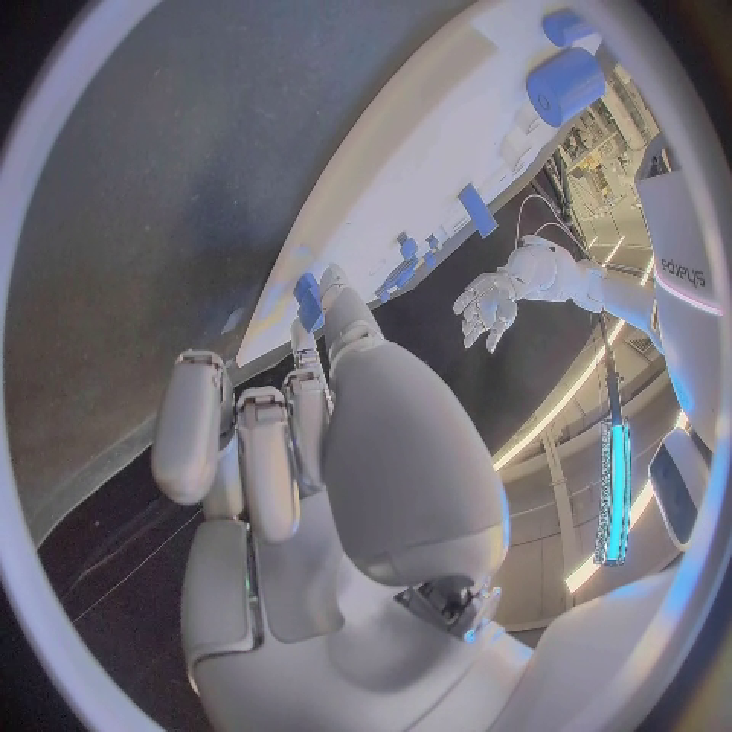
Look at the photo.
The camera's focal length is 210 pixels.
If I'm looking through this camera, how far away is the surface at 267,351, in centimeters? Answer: 19.6 cm.
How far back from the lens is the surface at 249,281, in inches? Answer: 3.7 in.
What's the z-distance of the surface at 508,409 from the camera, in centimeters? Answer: 109.9 cm.
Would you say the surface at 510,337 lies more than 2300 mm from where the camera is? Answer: No.
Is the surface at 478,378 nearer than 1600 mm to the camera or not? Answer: Yes.
